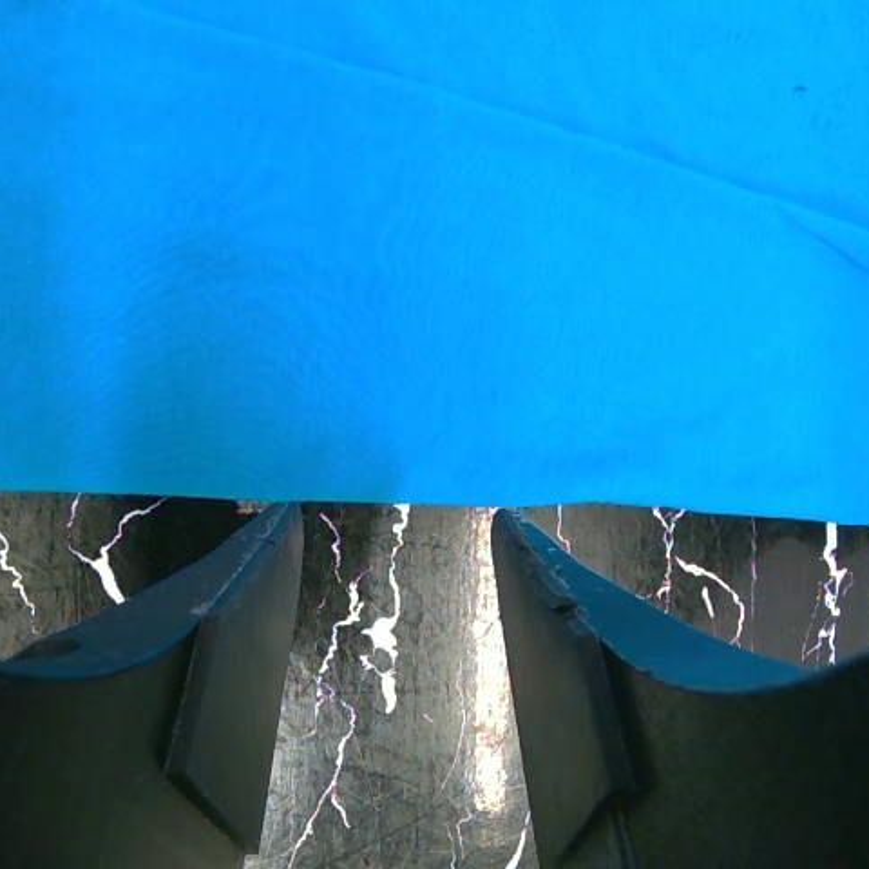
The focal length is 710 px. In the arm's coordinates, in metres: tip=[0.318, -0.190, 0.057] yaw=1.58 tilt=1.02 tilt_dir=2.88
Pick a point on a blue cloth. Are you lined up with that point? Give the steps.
Blue cloth: at (534, 252)
Going straight down, the gripper lands at: (328, 525)
Gap right in the picture ~ 0.062 m
Gap up in the picture ~ 0.084 m
Picture right, in the arm's axes = (cos(yaw), sin(yaw)) = (cos(1.58), sin(1.58)) = (-0.009, 1.000)
Picture up, in the arm's axes = (-sin(yaw), cos(yaw)) = (-1.000, -0.009)
Move = gap right * picture right + gap up * picture up = 0.062 * (-0.009, 1.000) + 0.084 * (-1.000, -0.009) = (-0.085, 0.061) m
Goal = tip + move = (0.318, -0.190) + (-0.085, 0.061) = (0.233, -0.129) m
Distance to move = sqrt((-0.085)**2 + 0.061**2) = 0.105 m
Lined up (within 0.02 m)? 0.105 >= 0.02, so no
